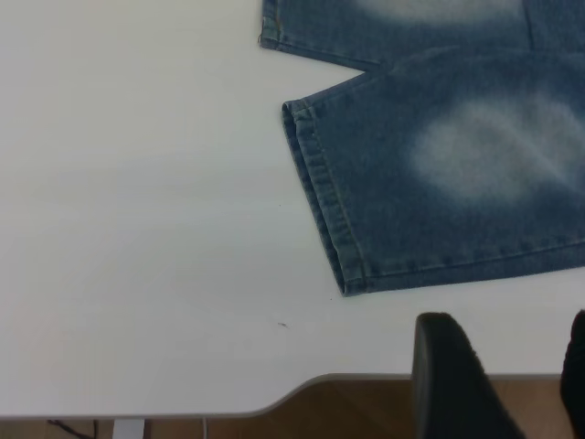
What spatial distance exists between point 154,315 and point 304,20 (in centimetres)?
32.8

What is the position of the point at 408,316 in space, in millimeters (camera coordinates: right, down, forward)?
(83, 70, 423)

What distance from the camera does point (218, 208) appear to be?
1.528 feet

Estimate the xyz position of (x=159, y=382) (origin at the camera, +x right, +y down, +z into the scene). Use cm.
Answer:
(-9.5, 10.8, 38.7)

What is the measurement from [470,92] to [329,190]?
163mm

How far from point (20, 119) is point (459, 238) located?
39.5 centimetres

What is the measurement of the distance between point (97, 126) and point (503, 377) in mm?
394

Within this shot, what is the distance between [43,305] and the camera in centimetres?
41.3

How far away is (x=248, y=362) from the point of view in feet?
1.304

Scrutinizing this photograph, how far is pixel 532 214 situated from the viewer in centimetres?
47.1

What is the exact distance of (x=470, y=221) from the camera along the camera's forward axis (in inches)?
18.25

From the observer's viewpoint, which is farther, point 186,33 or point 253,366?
point 186,33

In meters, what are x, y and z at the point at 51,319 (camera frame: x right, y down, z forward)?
(-0.177, 0.068, 0.407)

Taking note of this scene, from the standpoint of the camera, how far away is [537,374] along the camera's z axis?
0.125 meters

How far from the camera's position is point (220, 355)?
0.399 metres

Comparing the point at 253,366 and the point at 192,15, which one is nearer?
the point at 253,366

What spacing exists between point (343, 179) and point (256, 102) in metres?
0.120

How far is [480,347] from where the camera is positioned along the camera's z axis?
414 mm

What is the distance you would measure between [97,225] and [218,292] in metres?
0.115

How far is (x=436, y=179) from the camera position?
482 millimetres

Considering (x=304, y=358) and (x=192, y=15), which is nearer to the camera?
(x=304, y=358)
